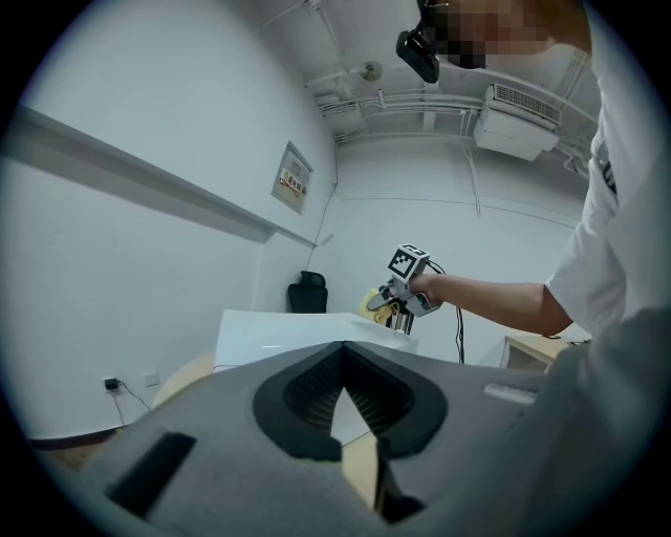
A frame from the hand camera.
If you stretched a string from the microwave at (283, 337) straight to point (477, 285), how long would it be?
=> 0.415 m
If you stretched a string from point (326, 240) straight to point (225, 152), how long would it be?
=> 1.361 m
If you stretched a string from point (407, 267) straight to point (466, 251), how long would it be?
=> 1.583 m
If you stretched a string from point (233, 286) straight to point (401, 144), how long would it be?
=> 2.476 m
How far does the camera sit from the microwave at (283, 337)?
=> 0.298 m
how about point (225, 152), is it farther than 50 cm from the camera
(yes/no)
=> yes
